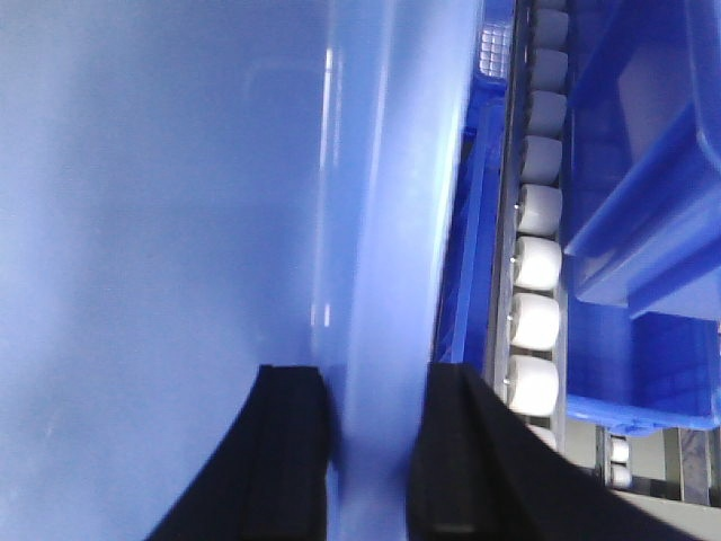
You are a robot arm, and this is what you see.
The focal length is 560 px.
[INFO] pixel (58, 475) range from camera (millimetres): 207
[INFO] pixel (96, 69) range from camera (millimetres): 234
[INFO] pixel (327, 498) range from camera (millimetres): 90
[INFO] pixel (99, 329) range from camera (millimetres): 212
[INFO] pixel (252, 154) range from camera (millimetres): 228
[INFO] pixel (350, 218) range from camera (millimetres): 99
